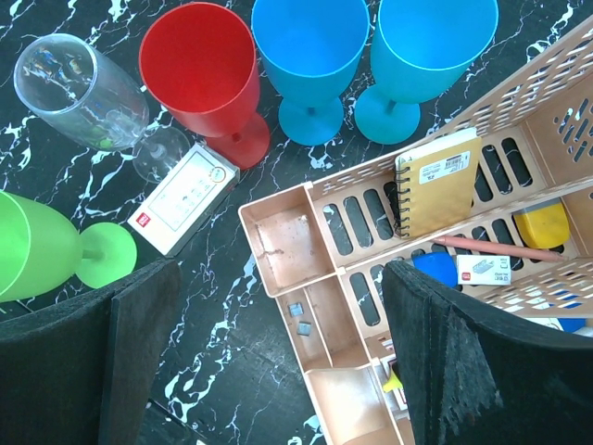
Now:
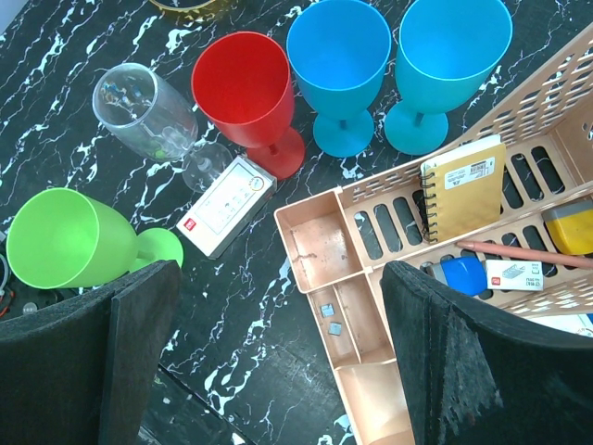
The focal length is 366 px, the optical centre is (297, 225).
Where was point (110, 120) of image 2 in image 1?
[39, 103]
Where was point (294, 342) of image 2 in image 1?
[260, 343]
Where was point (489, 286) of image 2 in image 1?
[460, 281]
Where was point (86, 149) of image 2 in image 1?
[16, 131]
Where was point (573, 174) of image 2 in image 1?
[540, 167]
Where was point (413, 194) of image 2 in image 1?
[384, 186]
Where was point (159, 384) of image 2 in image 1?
hidden
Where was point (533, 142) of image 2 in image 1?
[503, 133]
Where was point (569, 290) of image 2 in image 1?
[536, 286]
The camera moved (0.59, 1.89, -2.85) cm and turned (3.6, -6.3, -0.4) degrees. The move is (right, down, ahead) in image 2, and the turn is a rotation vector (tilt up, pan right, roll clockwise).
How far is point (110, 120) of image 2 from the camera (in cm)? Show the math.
Match in image 1: (39, 103)
Lens distortion: small
With the camera's turn undone = (39, 103) rotated by (-3.6, 6.3, 0.4) degrees = (100, 134)
Parallax in y = 134 - 120 = 14 px
Pixels from centre = 134 - 225 = -91 px
Depth = (focal length * move down - pixels from centre * move ahead) / parallax = (366 * 1.89 - (-91) * (-2.85)) / 14 = (691.74 - 259.35) / 14 = 432.39 / 14 = 30.9 cm
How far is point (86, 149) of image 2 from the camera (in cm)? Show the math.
Match in image 1: (16, 131)
Lens distortion: small
With the camera's turn undone = (16, 131) rotated by (-3.6, 6.3, 0.4) degrees = (79, 159)
Parallax in y = 159 - 149 = 10 px
Pixels from centre = 159 - 225 = -66 px
Depth = (focal length * move down - pixels from centre * move ahead) / parallax = (366 * 1.89 - (-66) * (-2.85)) / 10 = (691.74 - 188.1) / 10 = 503.64 / 10 = 50.4 cm
